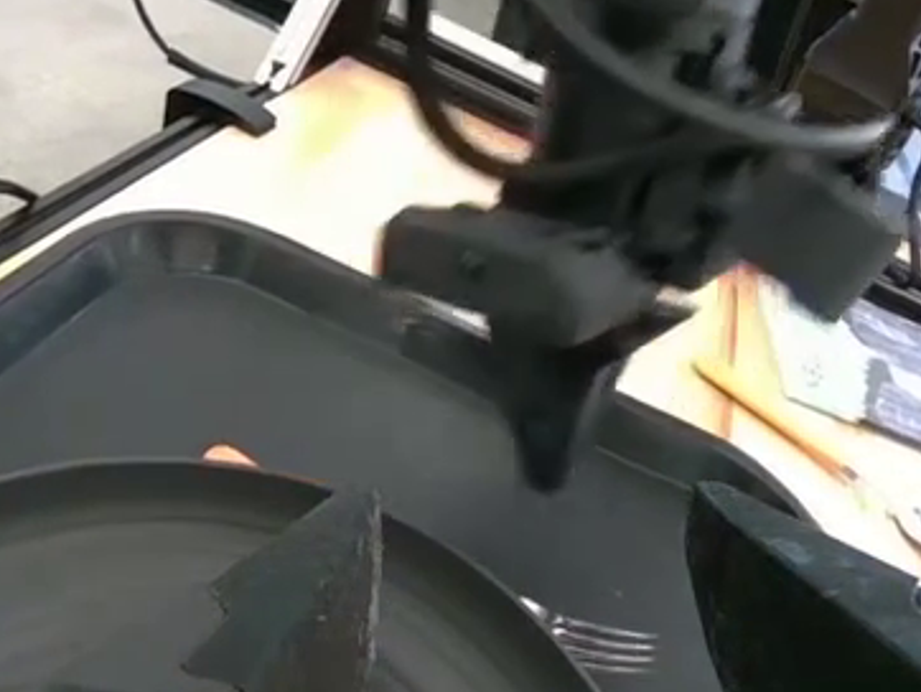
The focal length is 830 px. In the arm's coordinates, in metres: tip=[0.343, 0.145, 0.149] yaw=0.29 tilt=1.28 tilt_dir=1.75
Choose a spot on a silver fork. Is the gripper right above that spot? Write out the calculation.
Silver fork: pixel (611, 650)
Where the gripper would land: below the image
Gap right in the image ≈ 0.103 m
Gap up in the image ≈ 0.099 m
Image right, in the arm's axes = (cos(yaw), sin(yaw)) = (cos(0.29), sin(0.29)) = (0.958, 0.286)
Image up, in the arm's axes = (-sin(yaw), cos(yaw)) = (-0.286, 0.958)
Move = gap right × image right + gap up × image up = 0.103 × (0.958, 0.286) + 0.099 × (-0.286, 0.958) = (0.070, 0.124) m
New position = tip + move = (0.343, 0.145) + (0.070, 0.124) = (0.413, 0.269) m
Distance to move = √(0.070² + 0.124²) = 0.142 m
Lined up (within 0.02 m)? 0.142 ≥ 0.02, so no
